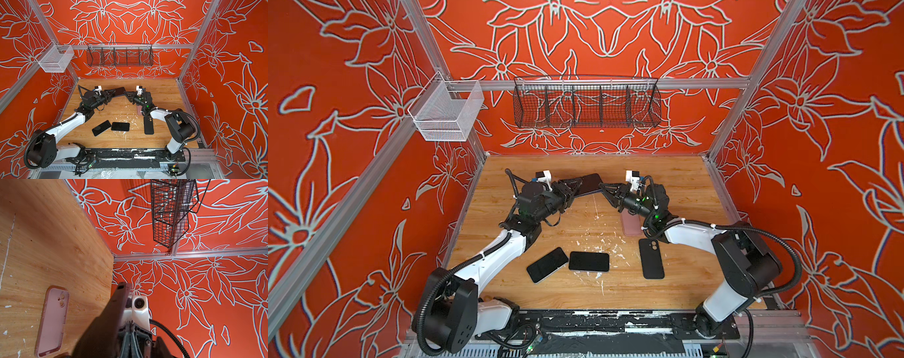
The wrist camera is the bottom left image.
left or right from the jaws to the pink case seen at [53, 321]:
Left
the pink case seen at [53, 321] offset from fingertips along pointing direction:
7.2 inches
